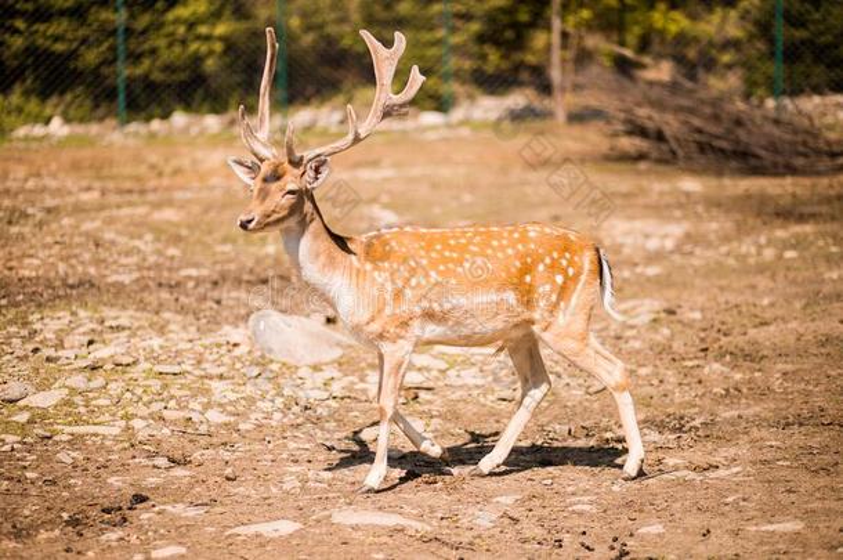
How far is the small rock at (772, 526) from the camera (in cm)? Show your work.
Edge pixels: (747, 529), (804, 526)
Physical span ≈ 25.0 cm
Apparent span = √((804 − 747)² + (529 − 526)²) = 57 px
Focal length ≈ 2410 px
Depth = focal length × physical span ÷ apparent span = 2410 × 25.0 ÷ 57 = 1057.0 cm
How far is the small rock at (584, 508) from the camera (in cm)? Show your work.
Edge pixels: (568, 508), (596, 508)
Physical span ≈ 13.5 cm
Apparent span = 596 − 568 = 28 px
Depth = focal length × physical span ÷ apparent span = 2410 × 13.5 ÷ 28 = 1162.0 cm
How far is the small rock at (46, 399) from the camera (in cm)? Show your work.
Edge pixels: (17, 403), (67, 394)
Physical span ≈ 29.4 cm
Apparent span = √((67 − 17)² + (403 − 394)²) = 51 px
Depth = focal length × physical span ÷ apparent span = 2410 × 29.4 ÷ 51 = 1389.3 cm
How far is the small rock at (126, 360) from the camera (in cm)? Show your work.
Edge pixels: (111, 360), (137, 361)
Physical span ≈ 16.7 cm
Apparent span = √((137 − 111)² + (361 − 360)²) = 26 px
Depth = focal length × physical span ÷ apparent span = 2410 × 16.7 ÷ 26 = 1548.0 cm
